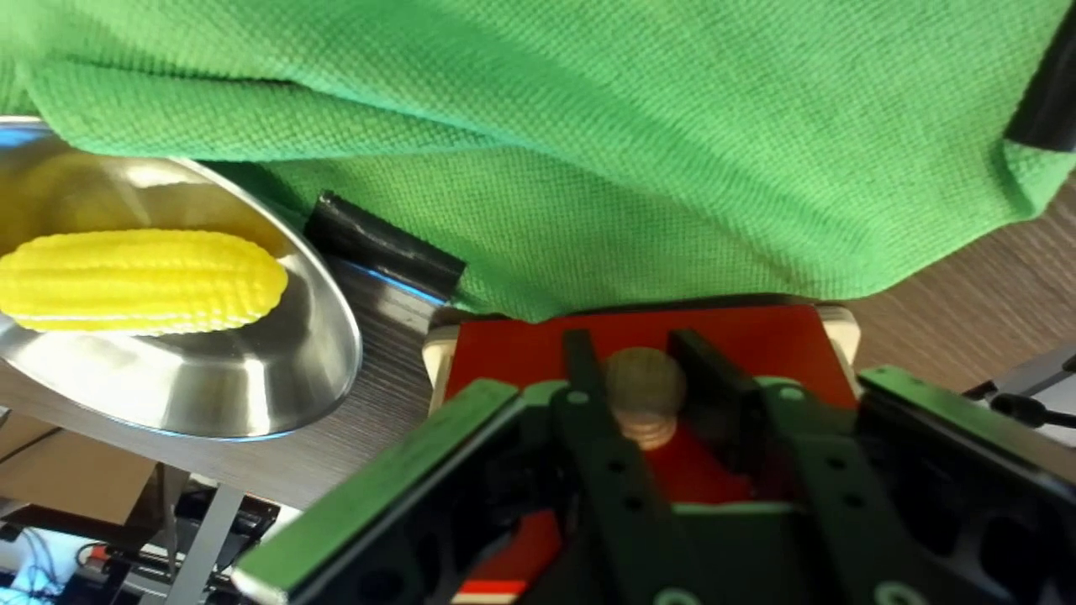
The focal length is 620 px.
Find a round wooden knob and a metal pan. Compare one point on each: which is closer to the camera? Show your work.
Round wooden knob: at (645, 381), depth ≈ 16.7 cm
Metal pan: at (328, 370), depth ≈ 22.2 cm
Comparison: 16.7 < 22.2
Answer: round wooden knob
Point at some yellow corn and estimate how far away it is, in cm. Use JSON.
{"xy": [143, 281], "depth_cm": 18.1}
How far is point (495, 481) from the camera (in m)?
0.120
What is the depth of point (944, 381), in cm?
22.5
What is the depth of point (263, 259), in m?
0.191
